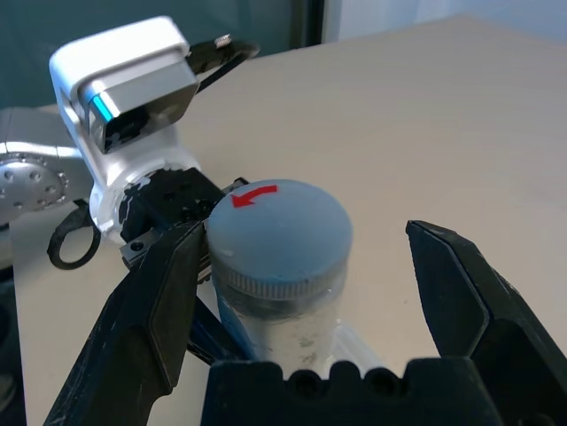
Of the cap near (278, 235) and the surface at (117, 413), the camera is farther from the cap near (278, 235).
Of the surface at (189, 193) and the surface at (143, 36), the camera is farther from the surface at (189, 193).
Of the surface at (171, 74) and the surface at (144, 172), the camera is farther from the surface at (144, 172).
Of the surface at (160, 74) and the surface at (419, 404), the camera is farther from the surface at (160, 74).
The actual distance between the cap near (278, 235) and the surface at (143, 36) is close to 0.099 meters.
